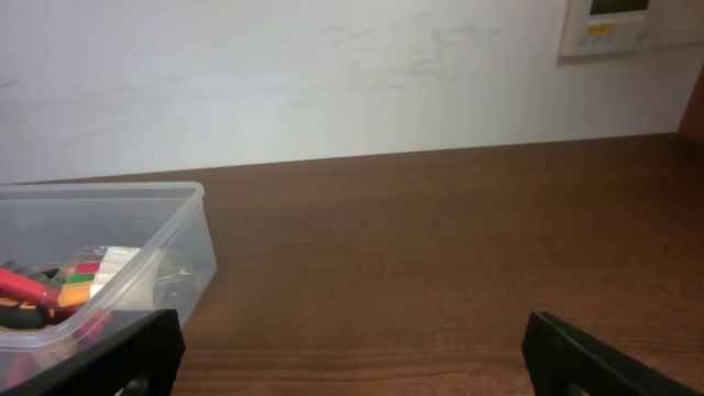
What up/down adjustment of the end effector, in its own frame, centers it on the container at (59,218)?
Down by 11.5 cm
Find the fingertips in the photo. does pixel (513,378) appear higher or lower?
Lower
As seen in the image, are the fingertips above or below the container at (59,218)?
Below
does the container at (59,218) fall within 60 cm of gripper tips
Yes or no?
Yes
